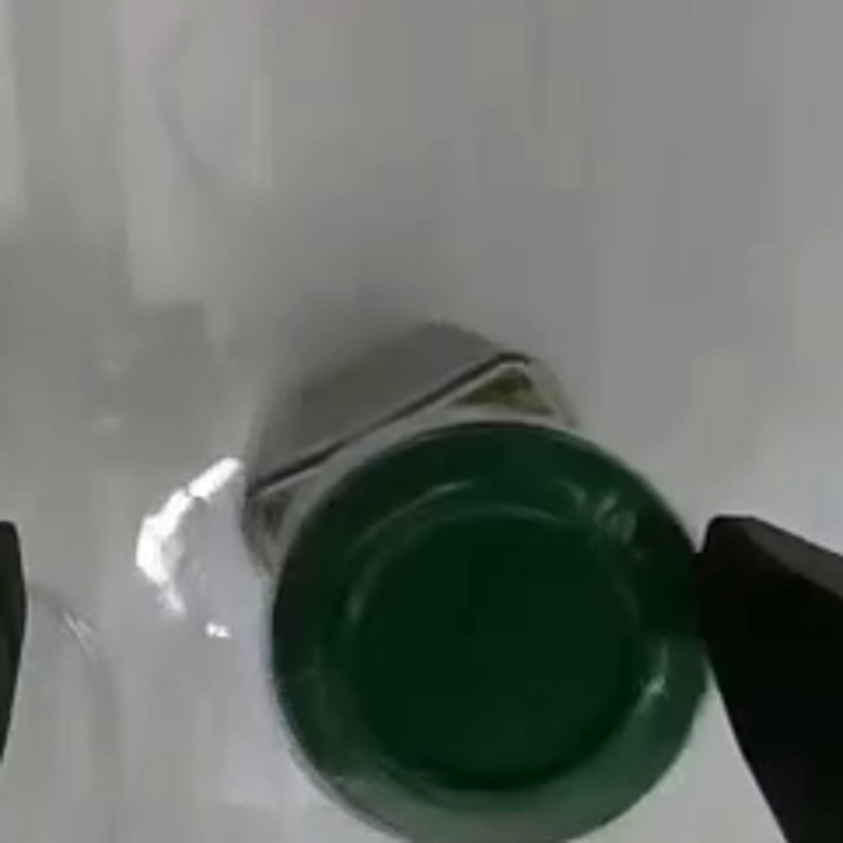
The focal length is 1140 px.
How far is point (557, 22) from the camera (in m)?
0.208
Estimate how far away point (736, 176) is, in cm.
21.0
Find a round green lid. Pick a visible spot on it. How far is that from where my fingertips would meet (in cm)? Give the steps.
Where the fingertips would meet: pixel (366, 570), depth ≈ 10.9 cm
Round green lid: pixel (480, 645), depth ≈ 10.5 cm
Ahead = object depth - fingertip depth = 10.5 - 10.9 = -0.4 cm
Right of the fingertips ≈ 1.0 cm
Down from the fingertips ≈ 0.6 cm
Straight-line distance = √(ahead² + right² + down²) = √((-0.4)² + 1.0² + 0.6²) = 1.2 cm
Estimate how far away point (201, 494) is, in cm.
21.8
